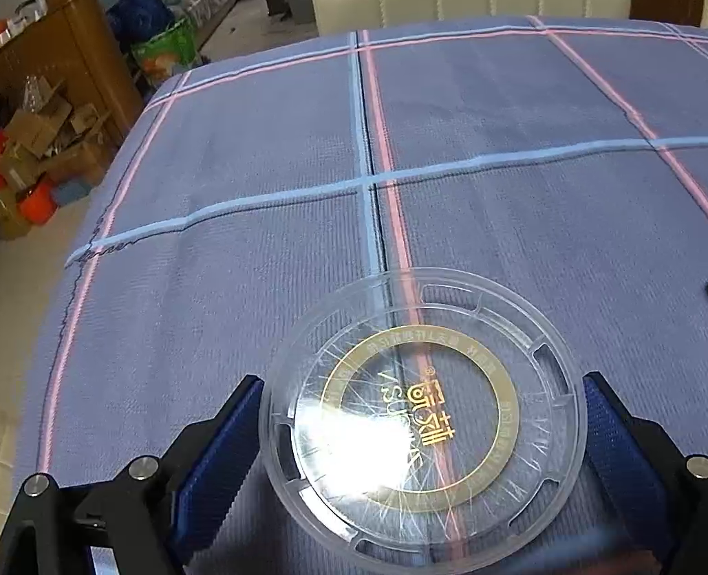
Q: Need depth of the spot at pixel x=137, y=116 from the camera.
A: 180.6 cm.
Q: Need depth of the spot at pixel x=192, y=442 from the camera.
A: 8.8 cm.
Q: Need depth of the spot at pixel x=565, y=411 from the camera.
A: 10.8 cm.
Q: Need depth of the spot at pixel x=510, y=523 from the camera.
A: 9.7 cm.
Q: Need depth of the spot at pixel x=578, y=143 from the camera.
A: 18.0 cm.
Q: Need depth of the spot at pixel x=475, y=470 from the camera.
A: 10.7 cm.
